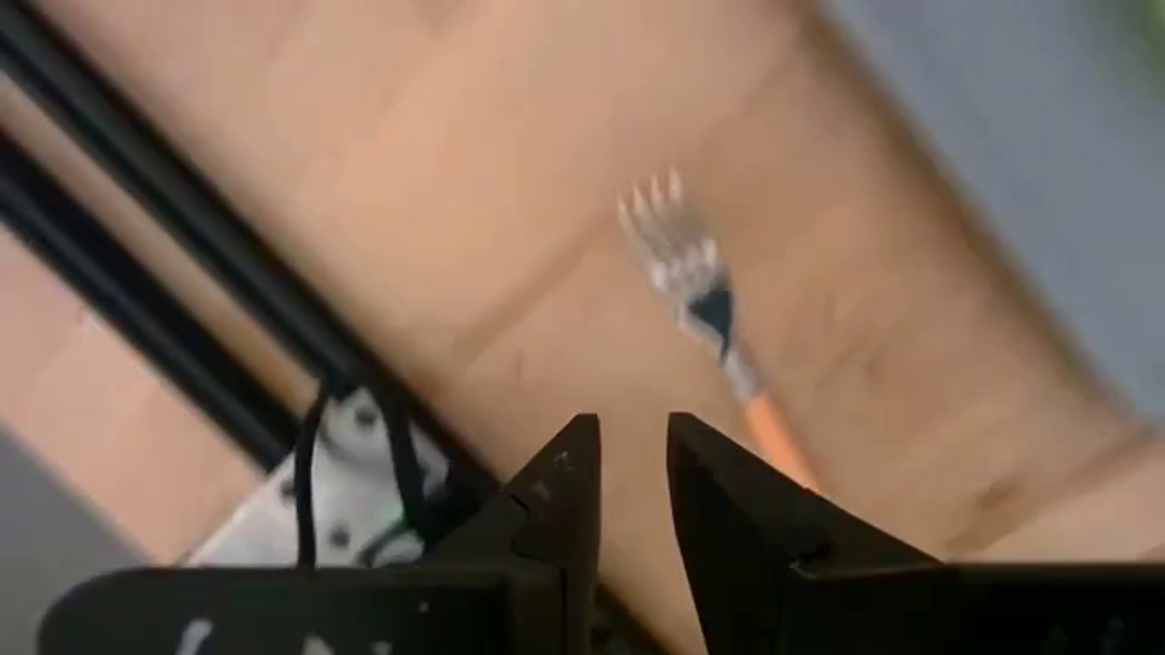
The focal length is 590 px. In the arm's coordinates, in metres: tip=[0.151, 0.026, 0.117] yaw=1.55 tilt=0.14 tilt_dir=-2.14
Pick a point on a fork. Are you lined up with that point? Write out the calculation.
Fork: at (701, 293)
Where the gripper would land: (653, 288)
Error right in the image ≈ 0.020 m
Error up in the image ≈ -0.002 m
Image right, in the arm's axes = (cos(yaw), sin(yaw)) = (cos(1.55), sin(1.55)) = (0.021, 1.000)
Image up, in the arm's axes = (-sin(yaw), cos(yaw)) = (-1.000, 0.021)
Move = error right × image right + error up × image up = 0.020 × (0.021, 1.000) + (-0.002) × (-1.000, 0.021) = (0.002, 0.020) m
Goal = tip + move = (0.151, 0.026) + (0.002, 0.020) = (0.153, 0.046) m
Length of the move = √(0.002² + 0.020²) = 0.02010 m
Lined up (within 0.02 m)? 0.02010 ≥ 0.02, so no
